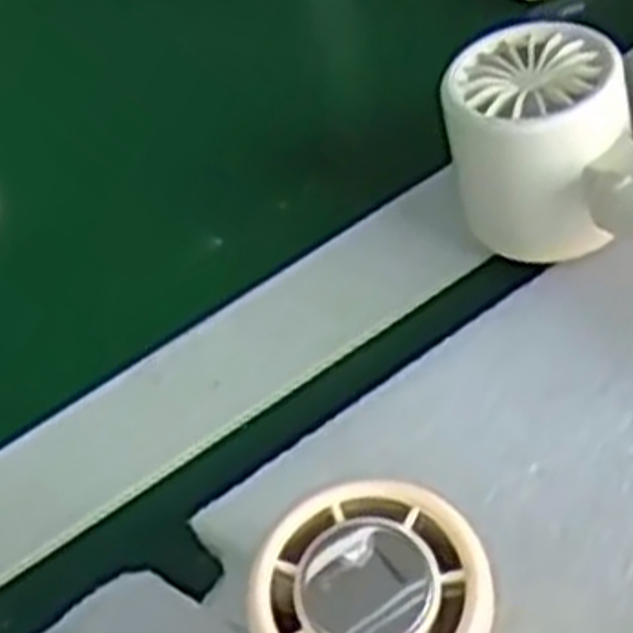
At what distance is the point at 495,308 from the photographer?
0.416 m

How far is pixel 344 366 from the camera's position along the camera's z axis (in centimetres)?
41.9

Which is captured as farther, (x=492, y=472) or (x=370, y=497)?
(x=492, y=472)

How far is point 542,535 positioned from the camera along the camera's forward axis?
0.366 m

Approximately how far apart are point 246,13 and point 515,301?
529 millimetres

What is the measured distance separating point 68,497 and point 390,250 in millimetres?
125

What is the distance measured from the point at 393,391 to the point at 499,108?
0.291 feet

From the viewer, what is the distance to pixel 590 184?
0.396 m

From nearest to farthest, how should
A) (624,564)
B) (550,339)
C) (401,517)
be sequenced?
(401,517), (624,564), (550,339)

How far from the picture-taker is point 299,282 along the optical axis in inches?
16.94

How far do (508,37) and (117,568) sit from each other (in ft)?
0.639

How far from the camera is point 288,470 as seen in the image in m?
0.392

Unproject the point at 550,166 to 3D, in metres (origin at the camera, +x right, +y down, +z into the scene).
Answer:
(0.068, -0.044, 0.394)

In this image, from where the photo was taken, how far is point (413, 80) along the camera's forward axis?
895mm

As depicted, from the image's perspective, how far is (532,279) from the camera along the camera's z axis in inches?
16.44

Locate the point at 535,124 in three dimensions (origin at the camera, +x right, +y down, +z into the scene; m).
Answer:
(0.062, -0.054, 0.386)

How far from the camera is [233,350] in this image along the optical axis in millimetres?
425

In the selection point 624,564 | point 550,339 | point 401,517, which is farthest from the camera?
point 550,339

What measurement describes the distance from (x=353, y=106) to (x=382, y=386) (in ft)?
1.771

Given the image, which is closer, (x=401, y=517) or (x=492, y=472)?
(x=401, y=517)

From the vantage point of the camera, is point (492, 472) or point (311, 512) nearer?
point (311, 512)

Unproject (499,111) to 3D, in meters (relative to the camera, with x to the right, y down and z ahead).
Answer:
(0.054, -0.060, 0.399)

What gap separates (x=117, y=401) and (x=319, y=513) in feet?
0.403
